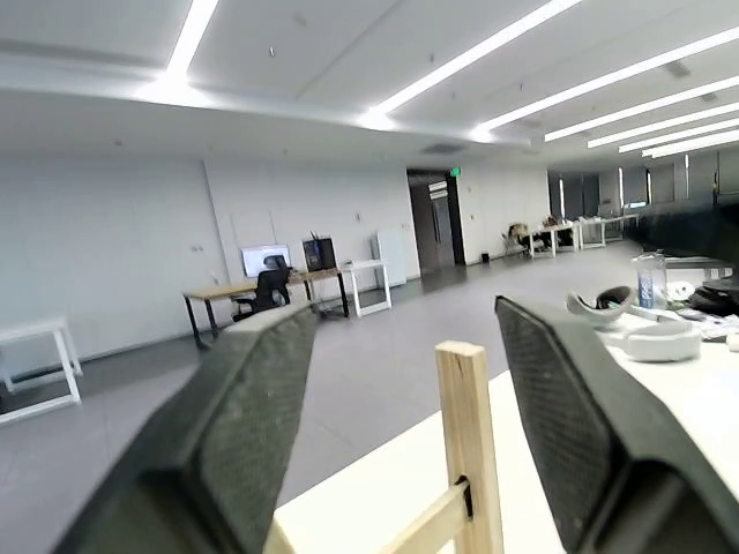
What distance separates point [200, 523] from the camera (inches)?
2.1 in
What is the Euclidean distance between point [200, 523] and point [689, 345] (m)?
0.857 m
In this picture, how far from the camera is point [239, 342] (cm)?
6.9 cm
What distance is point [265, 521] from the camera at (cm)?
6.7 cm
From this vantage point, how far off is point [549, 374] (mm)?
69 mm
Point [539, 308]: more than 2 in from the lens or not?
yes
